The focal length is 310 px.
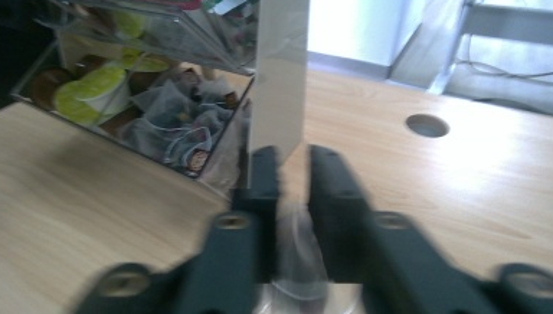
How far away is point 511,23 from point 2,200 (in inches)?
74.41

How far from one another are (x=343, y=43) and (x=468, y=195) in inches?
66.75

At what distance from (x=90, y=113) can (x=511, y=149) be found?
0.45 m

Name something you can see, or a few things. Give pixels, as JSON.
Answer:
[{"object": "translucent tea bag", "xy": [295, 241]}, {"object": "cup", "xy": [307, 301]}]

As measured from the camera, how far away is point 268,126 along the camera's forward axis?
28.3cm

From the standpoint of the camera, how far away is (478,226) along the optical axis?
0.28 meters

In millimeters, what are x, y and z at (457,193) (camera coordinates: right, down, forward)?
(175, 36, 309)

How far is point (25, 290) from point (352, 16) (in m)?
1.83

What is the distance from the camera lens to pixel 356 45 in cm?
180.4

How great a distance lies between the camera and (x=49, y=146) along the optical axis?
0.38m

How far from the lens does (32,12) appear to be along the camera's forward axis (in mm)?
253

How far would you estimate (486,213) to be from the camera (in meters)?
0.29

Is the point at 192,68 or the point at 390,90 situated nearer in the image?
the point at 192,68

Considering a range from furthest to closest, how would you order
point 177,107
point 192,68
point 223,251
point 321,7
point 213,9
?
point 321,7 > point 192,68 > point 177,107 > point 213,9 > point 223,251

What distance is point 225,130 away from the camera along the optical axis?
0.763ft

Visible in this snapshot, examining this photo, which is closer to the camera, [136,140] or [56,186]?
[136,140]

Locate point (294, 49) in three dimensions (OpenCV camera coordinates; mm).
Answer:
(16, -96, 280)

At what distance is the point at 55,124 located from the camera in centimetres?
41.2
